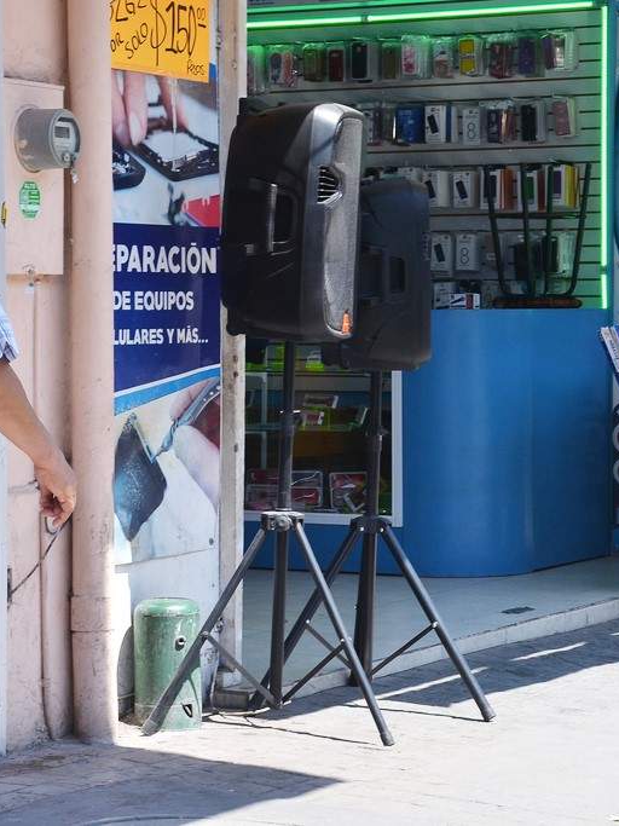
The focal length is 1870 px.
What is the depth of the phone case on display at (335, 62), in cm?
1032.8
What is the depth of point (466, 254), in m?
10.422
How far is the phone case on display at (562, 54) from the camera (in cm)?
1004.7
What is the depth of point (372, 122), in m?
10.363
